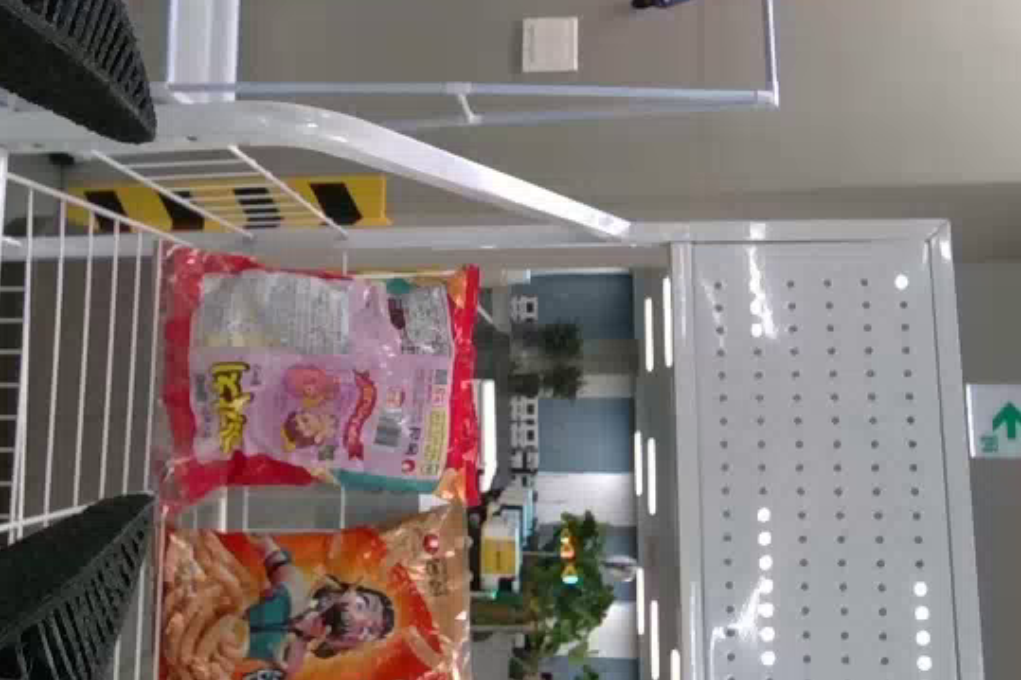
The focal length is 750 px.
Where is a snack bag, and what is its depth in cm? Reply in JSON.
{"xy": [309, 641], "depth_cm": 48.5}
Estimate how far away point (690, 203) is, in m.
1.561
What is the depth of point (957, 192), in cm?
148.2
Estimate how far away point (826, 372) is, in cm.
51.7
